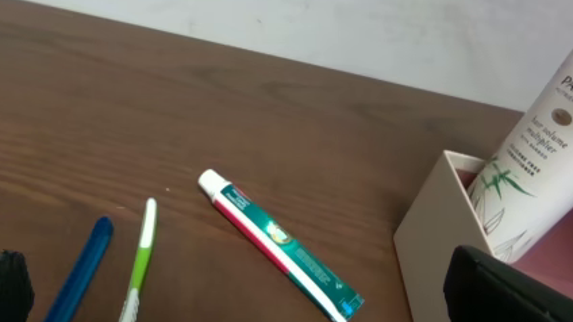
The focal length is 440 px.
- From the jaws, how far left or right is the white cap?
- 0.5 inches to the left
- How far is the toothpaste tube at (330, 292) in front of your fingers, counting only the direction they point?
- 5.3 inches
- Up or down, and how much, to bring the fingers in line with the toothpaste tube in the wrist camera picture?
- 6.2 inches down
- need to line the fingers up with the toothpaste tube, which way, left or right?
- right
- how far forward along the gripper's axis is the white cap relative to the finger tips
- 8.4 inches
